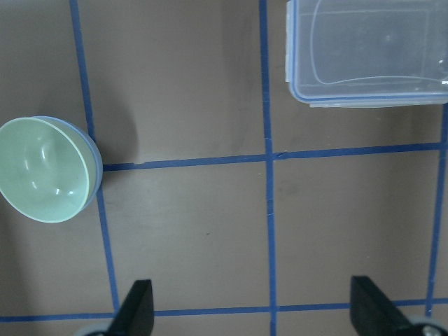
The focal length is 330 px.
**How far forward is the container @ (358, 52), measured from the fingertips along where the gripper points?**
Something like 21.7 cm.

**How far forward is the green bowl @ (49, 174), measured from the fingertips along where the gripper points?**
Something like 30.2 cm.

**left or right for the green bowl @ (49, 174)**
Left, that's it.

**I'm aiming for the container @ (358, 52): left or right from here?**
Right for the container @ (358, 52).

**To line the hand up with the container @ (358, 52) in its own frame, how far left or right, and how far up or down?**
You'd move 13.4 cm to the right and 16.2 cm up.

